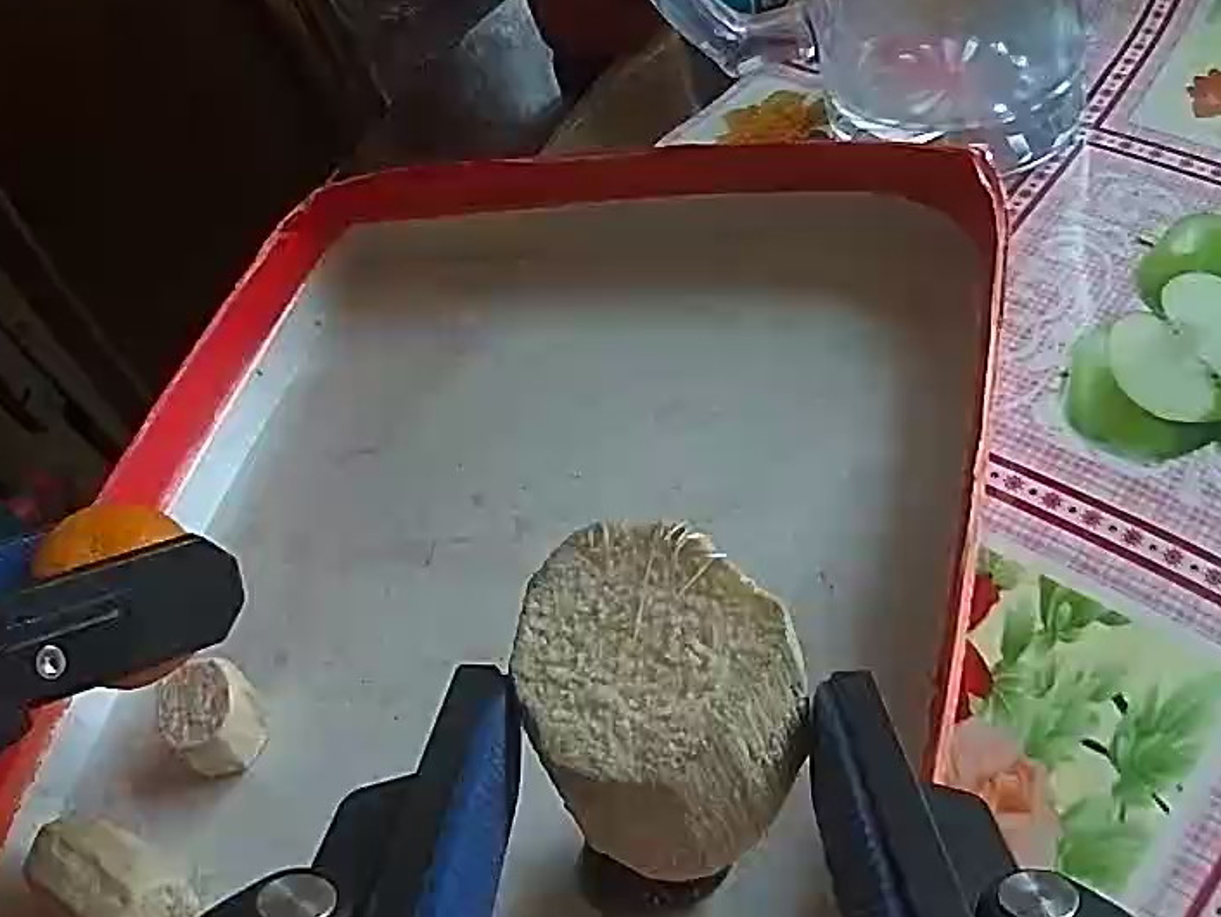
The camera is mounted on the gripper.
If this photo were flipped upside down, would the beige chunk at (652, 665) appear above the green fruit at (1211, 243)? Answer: Yes.
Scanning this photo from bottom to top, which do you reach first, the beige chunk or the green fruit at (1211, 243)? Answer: The beige chunk.
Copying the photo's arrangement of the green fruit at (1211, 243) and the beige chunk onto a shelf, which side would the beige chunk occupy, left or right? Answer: Left.
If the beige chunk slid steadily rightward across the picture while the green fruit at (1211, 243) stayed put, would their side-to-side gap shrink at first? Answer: Yes.
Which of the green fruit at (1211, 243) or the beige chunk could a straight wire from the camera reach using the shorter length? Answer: The beige chunk.
